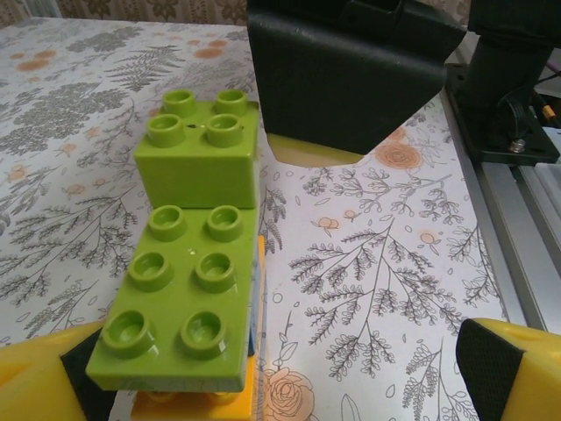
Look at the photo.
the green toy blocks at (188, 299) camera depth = 0.077 m
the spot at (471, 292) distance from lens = 0.200 m
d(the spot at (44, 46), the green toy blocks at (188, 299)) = 0.623 m
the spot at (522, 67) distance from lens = 0.299 m
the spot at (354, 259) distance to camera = 0.219 m
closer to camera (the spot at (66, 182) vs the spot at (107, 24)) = the spot at (66, 182)
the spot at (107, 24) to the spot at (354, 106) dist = 0.666 m
